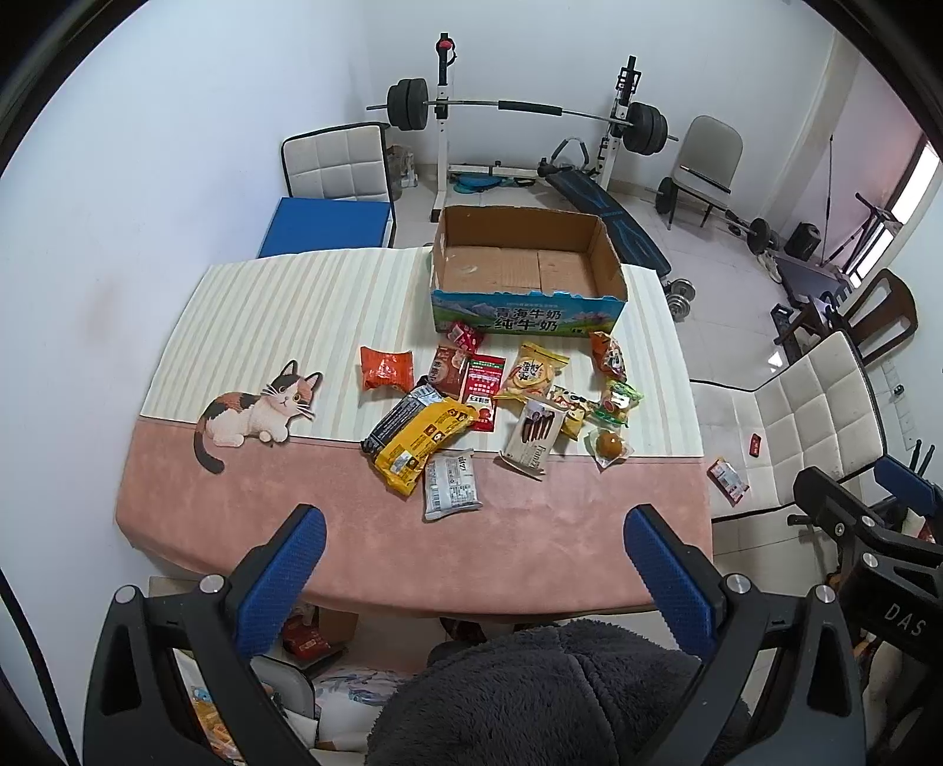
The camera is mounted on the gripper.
- the yellow bag observed depth (centimeters): 51.7
- Euclidean the white sachet at (x=450, y=484)–the blue-seated chair at (x=330, y=221) (centimeters): 104.2
- depth of the orange packet (centimeters): 58.5
- width (the white sachet) (centimeters): 7.5
- width across the chocolate-stick box at (x=531, y=437) (centimeters): 6.0
- Euclidean the empty open cardboard box at (x=526, y=268)–the orange packet at (x=385, y=369) (centimeters): 36.7
